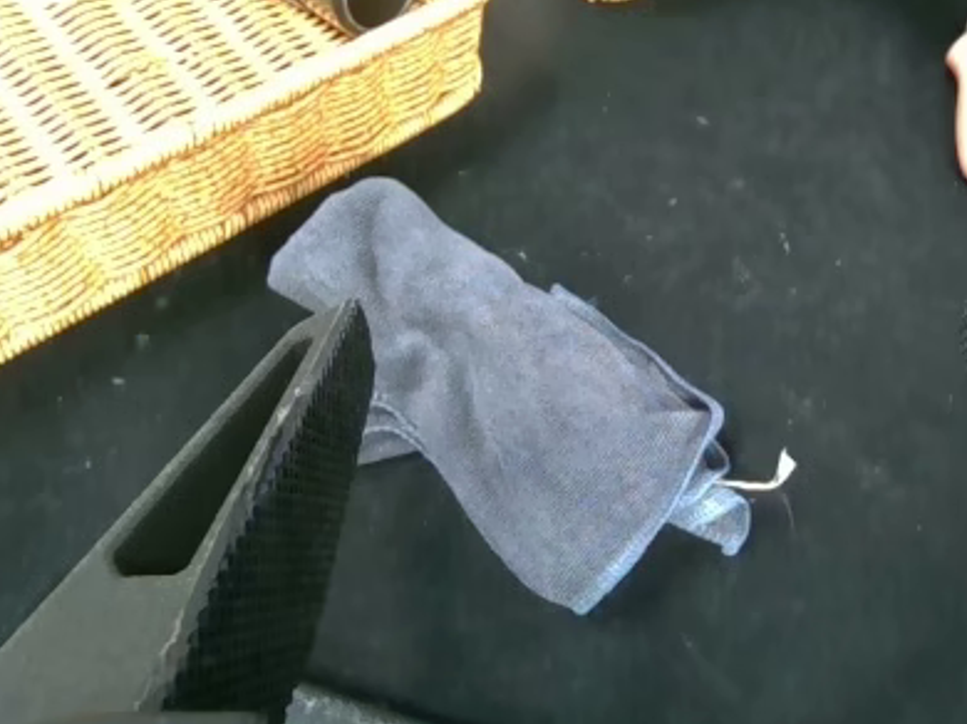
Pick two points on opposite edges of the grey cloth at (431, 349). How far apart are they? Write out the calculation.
Actual span ≈ 16.0 cm
Edges: (287, 240), (663, 525)
Span in pixels = √((663 − 287)² + (525 − 240)²) = 472 px
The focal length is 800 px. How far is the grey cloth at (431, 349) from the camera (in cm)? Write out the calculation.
Depth = focal length × actual span / span in pixels = 800 × 16.0 / 472 = 27.1 cm
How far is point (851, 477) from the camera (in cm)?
32.9
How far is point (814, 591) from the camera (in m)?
0.30
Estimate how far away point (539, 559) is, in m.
0.26
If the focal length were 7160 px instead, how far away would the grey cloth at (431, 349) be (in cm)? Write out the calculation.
Depth = focal length × actual span / span in pixels = 7160 × 16.0 / 472 = 242.7 cm
